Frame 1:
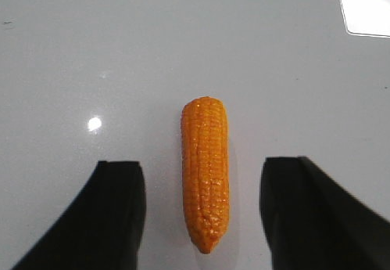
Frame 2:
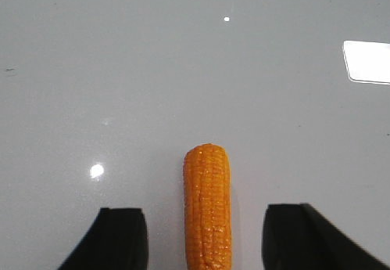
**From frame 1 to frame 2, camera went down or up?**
up

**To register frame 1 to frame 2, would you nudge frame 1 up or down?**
down

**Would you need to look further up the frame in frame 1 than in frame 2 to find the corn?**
yes

